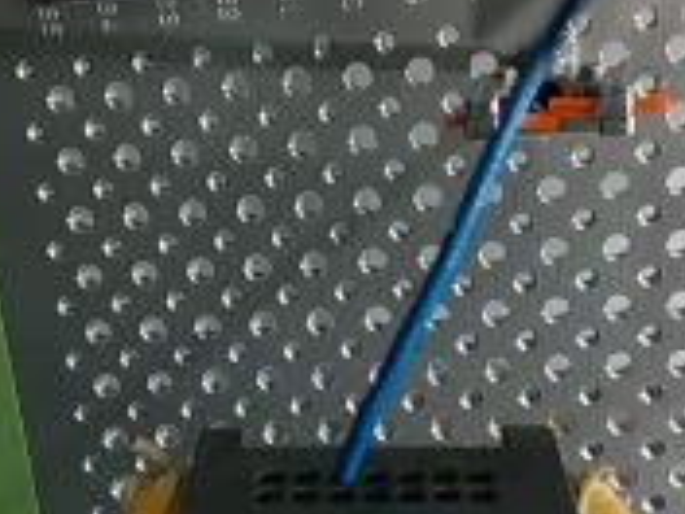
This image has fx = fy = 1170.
distance camera the point at (581, 344)
Say it as you would aloud.
=> Thirty-nine centimetres
Out of the point at (340, 379) and the point at (247, 512), which one is the farther away?
=> The point at (340, 379)
How much is the distance from the point at (247, 512) to the point at (286, 157)? Say it as you would aloud.
=> Twenty-eight centimetres
What distance separates the point at (589, 340) from the point at (44, 87)? Say it as you would aloud.
=> Twenty centimetres
Quick check: how far is the point at (581, 344) from the point at (566, 239)? Say it as you would aloud.
=> Four centimetres
Give the depth of the point at (566, 239) relative to the camera. Say it as you would aloud.
=> Thirty-eight centimetres
Find the depth of the point at (589, 340). Say it as you would aloud.
=> Thirty-nine centimetres
